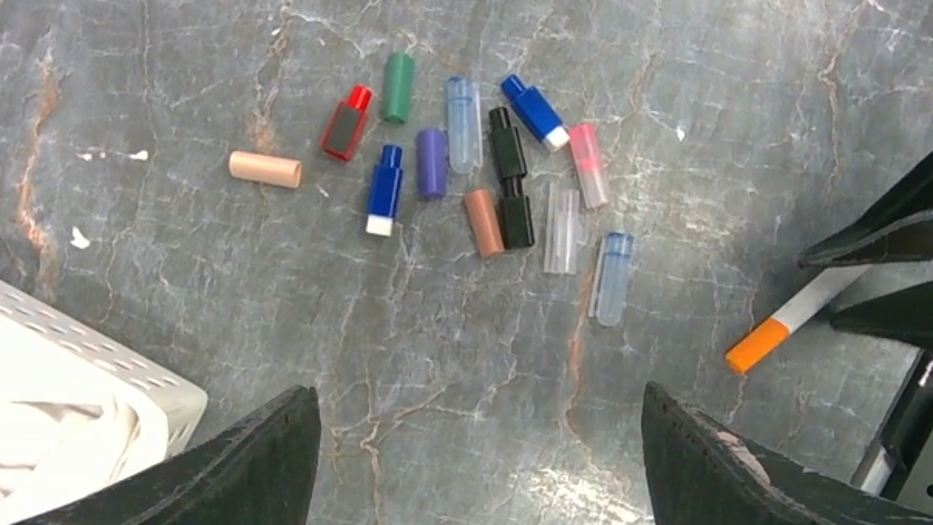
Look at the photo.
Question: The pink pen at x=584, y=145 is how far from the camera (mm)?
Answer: 313 mm.

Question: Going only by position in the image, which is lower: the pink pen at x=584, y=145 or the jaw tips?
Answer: The jaw tips.

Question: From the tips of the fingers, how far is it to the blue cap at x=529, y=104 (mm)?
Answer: 200 mm.

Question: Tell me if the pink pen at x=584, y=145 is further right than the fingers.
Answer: Yep.

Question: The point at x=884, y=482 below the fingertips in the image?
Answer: Yep.

